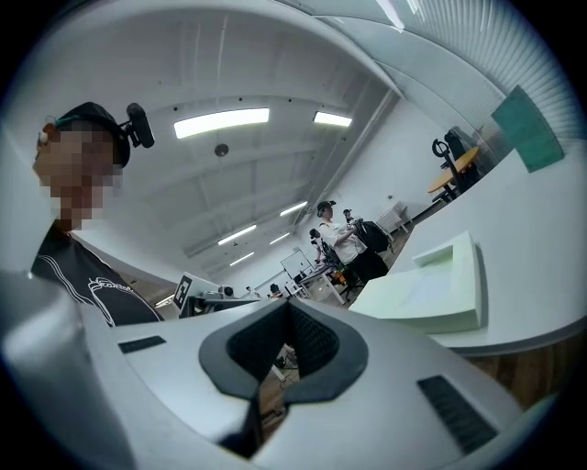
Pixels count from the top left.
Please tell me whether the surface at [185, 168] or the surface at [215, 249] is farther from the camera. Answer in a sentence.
Given the surface at [185, 168] and the surface at [215, 249], the farther one from the lens is the surface at [215, 249].
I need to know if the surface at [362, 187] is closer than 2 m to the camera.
No
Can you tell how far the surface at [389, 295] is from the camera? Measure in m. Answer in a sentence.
The surface at [389, 295] has a depth from the camera of 0.46 m.
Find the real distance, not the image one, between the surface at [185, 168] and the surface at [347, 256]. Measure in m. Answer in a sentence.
The distance of the surface at [185, 168] from the surface at [347, 256] is about 3.52 m.
